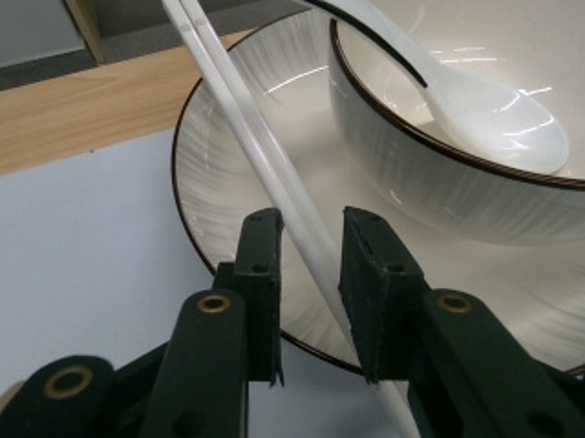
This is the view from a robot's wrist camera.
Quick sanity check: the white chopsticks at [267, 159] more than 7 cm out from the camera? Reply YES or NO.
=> YES
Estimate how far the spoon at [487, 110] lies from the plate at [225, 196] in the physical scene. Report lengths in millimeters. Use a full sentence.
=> The segment joining the plate at [225, 196] and the spoon at [487, 110] has a length of 102 mm.
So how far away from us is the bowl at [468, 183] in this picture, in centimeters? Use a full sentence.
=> The distance from the camera to the bowl at [468, 183] is 9.5 cm.
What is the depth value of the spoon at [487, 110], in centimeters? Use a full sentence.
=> The distance between the lens and the spoon at [487, 110] is 14.6 cm.
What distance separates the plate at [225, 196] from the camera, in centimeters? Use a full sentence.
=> The distance from the camera to the plate at [225, 196] is 15.6 cm.
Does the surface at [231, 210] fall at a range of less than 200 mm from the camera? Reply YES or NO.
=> YES
